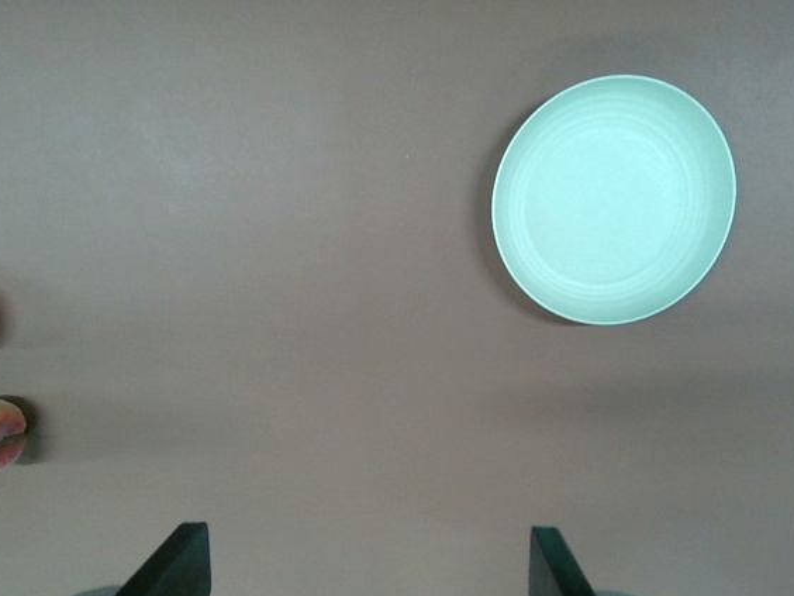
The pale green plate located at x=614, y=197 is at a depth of 51.2 centimeters.
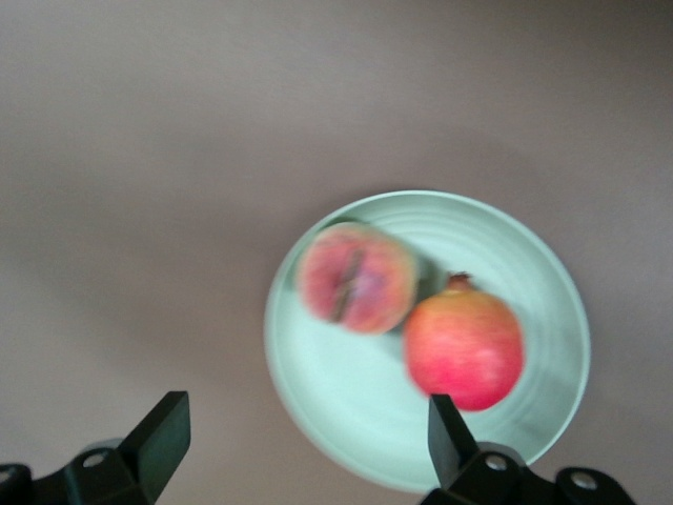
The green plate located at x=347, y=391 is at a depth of 32.8 centimeters.
